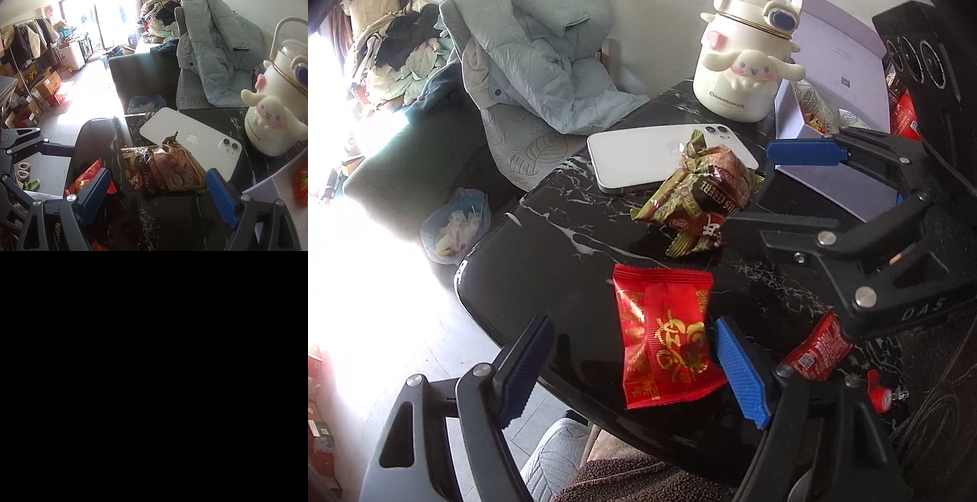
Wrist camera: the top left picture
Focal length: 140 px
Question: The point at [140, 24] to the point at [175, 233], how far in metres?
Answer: 3.060

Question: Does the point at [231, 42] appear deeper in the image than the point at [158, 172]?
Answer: yep

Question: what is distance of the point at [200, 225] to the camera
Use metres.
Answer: 0.114

